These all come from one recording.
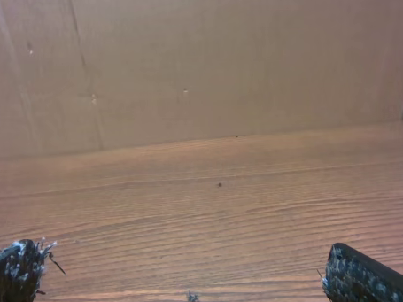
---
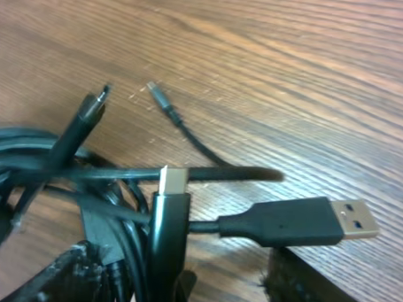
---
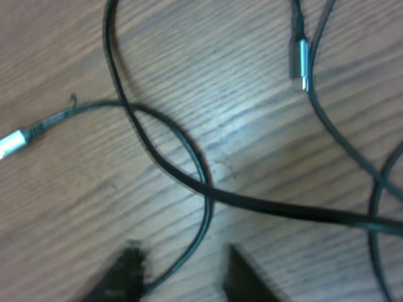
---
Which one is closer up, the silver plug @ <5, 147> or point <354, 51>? point <354, 51>
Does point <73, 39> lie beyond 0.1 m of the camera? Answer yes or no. yes
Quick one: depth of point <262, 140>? 0.183 m
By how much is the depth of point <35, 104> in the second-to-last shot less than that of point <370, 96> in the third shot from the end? 0.365 m
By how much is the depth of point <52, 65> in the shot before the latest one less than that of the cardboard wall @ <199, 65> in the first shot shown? 0.304 m
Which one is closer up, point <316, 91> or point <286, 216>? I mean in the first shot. point <286, 216>
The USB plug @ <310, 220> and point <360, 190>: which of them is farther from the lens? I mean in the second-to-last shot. point <360, 190>
